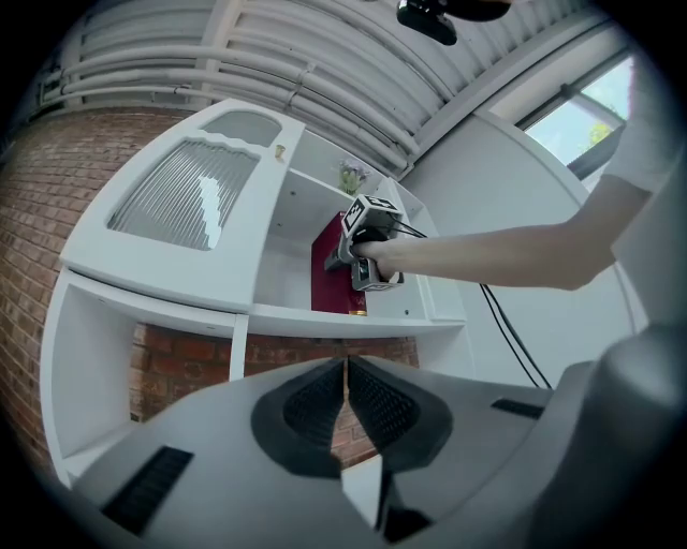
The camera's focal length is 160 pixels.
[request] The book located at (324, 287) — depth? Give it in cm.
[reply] 41.1
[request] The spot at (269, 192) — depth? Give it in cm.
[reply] 24.4
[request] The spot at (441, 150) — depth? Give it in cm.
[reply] 103.8
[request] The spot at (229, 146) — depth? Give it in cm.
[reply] 23.2
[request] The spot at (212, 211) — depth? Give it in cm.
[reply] 18.4
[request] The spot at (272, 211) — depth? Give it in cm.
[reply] 23.2
